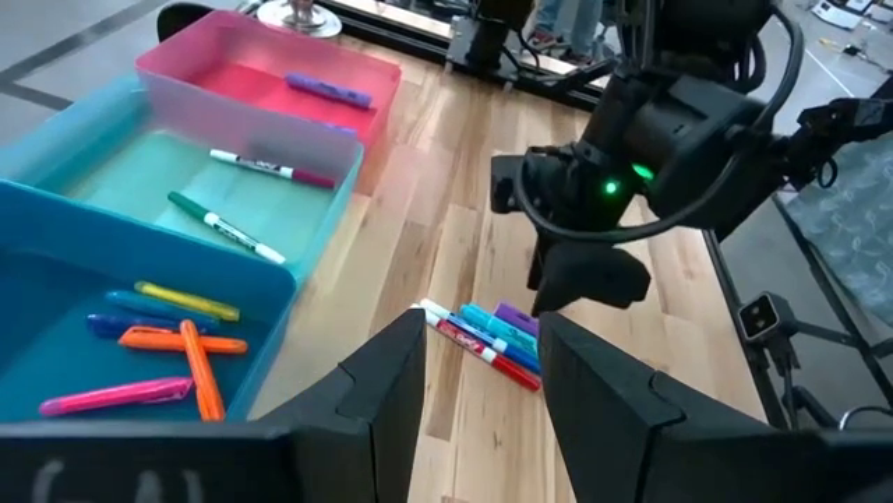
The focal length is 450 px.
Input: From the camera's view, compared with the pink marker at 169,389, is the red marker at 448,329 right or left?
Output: right
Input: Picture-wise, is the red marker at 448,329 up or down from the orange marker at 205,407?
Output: up
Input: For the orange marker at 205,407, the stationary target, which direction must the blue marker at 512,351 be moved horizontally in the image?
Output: left
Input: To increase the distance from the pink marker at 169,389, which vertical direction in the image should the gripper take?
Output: up
